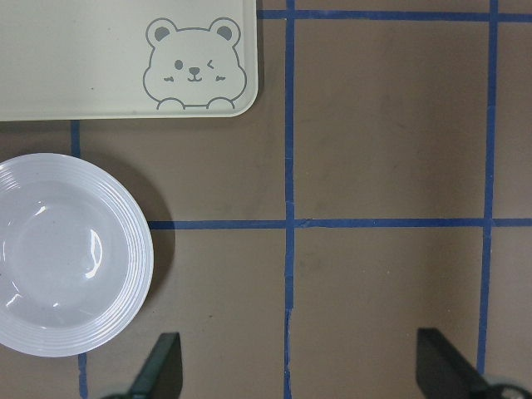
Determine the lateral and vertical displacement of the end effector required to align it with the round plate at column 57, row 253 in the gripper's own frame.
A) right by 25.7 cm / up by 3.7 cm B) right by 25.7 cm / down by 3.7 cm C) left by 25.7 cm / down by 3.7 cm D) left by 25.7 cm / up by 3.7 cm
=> C)
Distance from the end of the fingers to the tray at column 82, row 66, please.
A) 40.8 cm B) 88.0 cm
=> A)
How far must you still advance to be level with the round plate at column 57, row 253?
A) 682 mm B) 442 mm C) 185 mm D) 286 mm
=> D)
